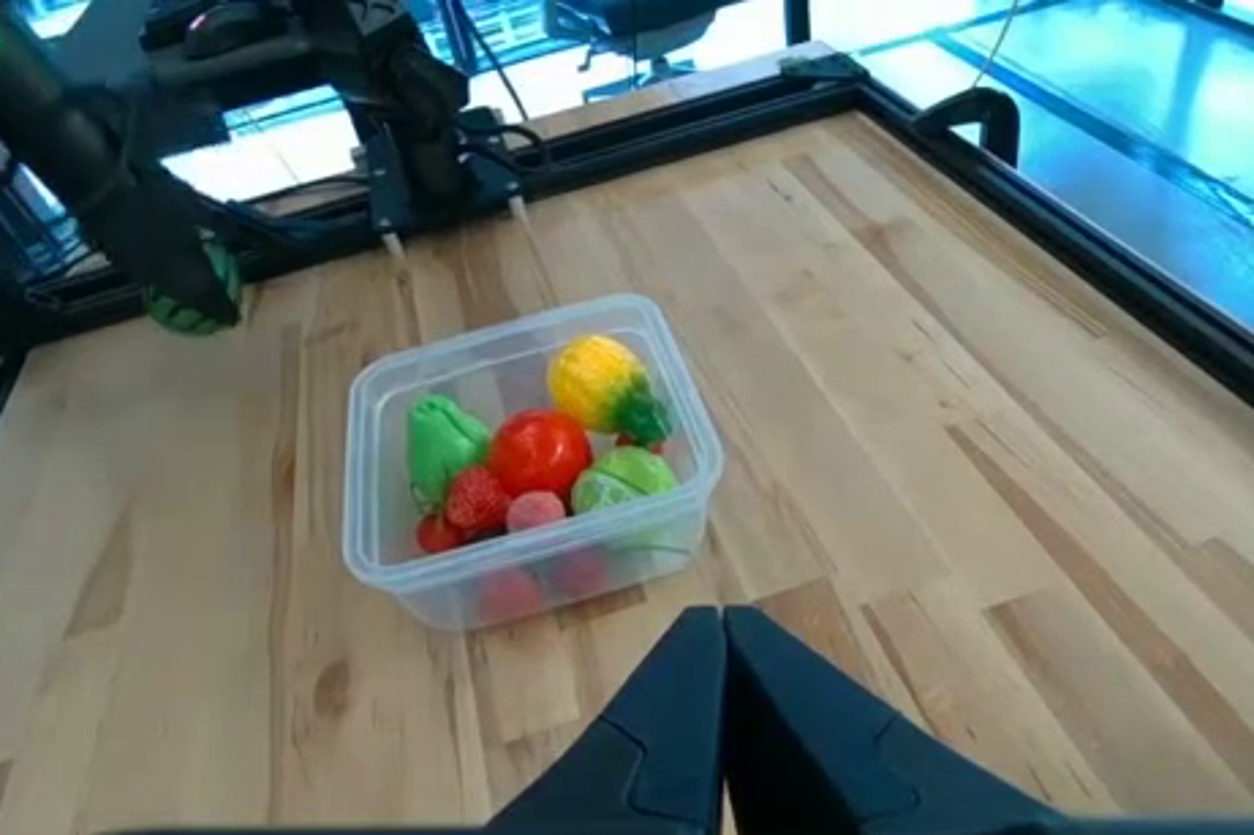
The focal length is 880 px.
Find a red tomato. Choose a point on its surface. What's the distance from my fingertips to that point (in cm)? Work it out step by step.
Where the fingertips would meet: at (725, 640), depth ≈ 10.9 cm
Red tomato: at (539, 450), depth ≈ 43.2 cm
Forward = object depth − fingertip depth = 43.2 − 10.9 = 32.3 cm
Right of the fingertips ≈ -5.9 cm
Down from the fingertips ≈ -3.8 cm
Straight-line distance = √(forward² + right² + down²) = √(32.3² + (-5.9)² + (-3.8)²) = 33.1 cm
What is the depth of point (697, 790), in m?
0.06
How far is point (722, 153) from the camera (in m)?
0.74
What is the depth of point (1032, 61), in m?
2.90
